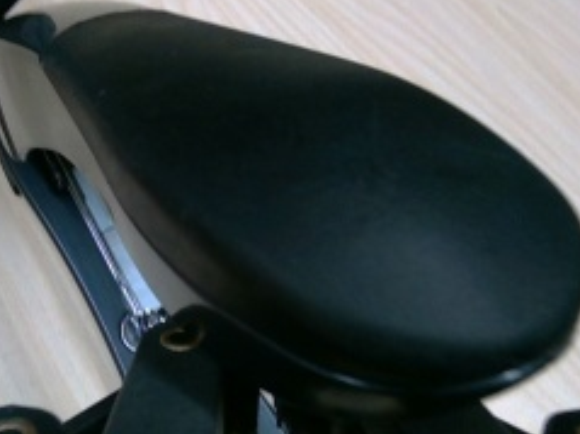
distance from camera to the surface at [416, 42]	320 mm
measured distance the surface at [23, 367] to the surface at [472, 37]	301 mm
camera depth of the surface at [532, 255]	70 mm
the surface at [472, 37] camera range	331 mm
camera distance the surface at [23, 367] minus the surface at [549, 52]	-149 mm
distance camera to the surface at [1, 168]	225 mm
